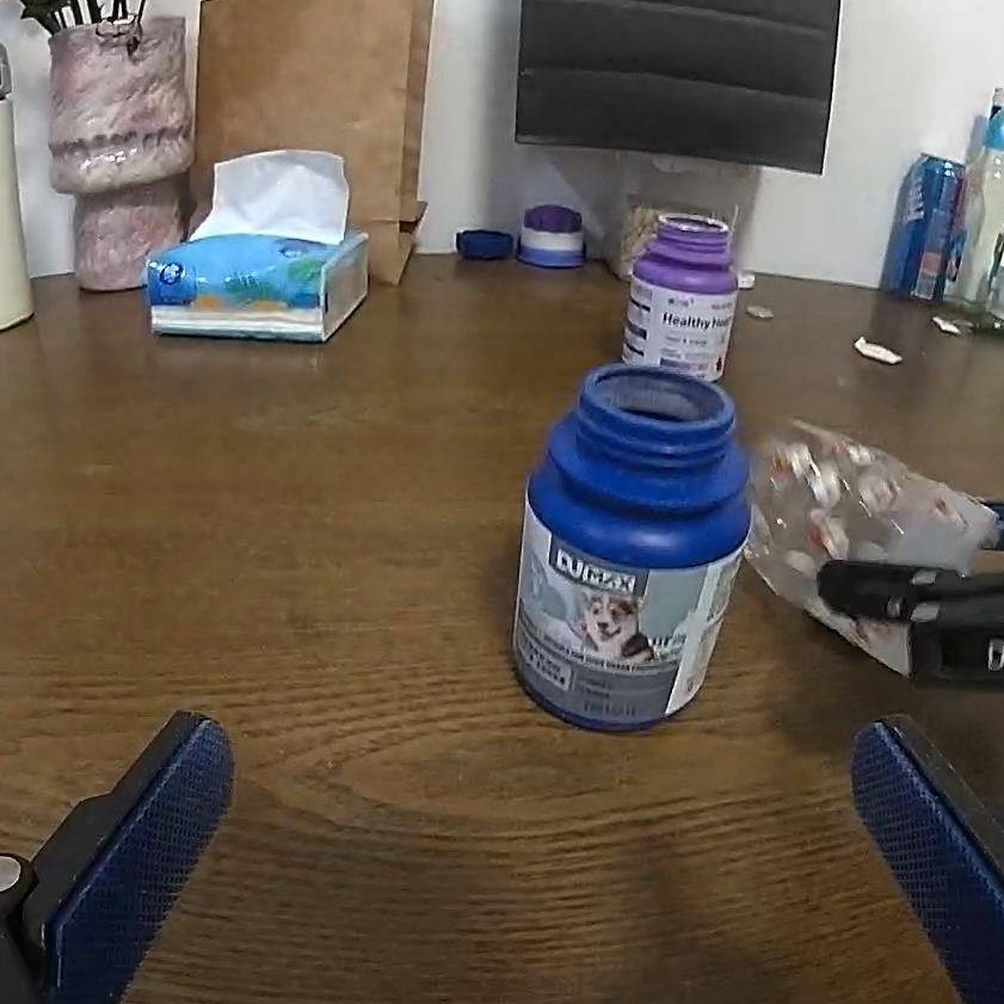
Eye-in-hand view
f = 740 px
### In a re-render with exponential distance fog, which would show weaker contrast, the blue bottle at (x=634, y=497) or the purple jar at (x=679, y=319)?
the purple jar

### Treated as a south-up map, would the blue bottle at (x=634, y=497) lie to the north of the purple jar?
yes

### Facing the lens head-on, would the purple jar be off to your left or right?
left

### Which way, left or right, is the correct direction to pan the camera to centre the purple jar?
right

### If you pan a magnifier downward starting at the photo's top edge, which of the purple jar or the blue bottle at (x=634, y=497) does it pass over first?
the purple jar

